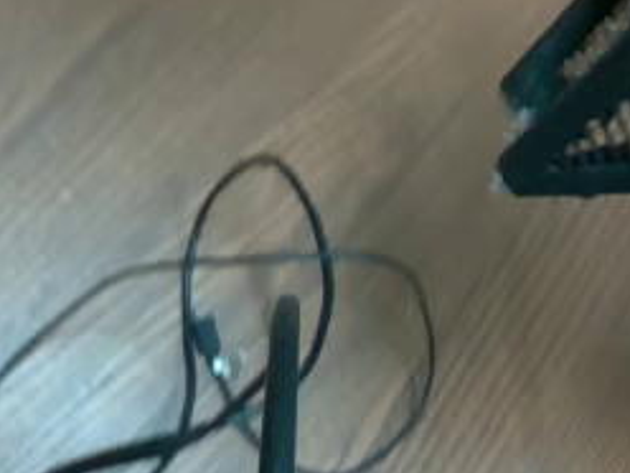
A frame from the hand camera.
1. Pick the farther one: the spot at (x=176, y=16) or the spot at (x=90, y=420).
the spot at (x=176, y=16)
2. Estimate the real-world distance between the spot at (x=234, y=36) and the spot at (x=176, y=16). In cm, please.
4.0 centimetres
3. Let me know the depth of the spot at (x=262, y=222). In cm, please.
50.9 centimetres
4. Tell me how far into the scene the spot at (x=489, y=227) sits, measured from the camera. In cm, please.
56.0 centimetres
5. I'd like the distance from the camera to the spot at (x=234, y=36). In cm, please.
55.1 centimetres
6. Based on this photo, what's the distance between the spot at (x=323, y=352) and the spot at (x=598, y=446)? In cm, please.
19.1 centimetres
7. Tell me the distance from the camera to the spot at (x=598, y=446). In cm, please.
52.7 centimetres
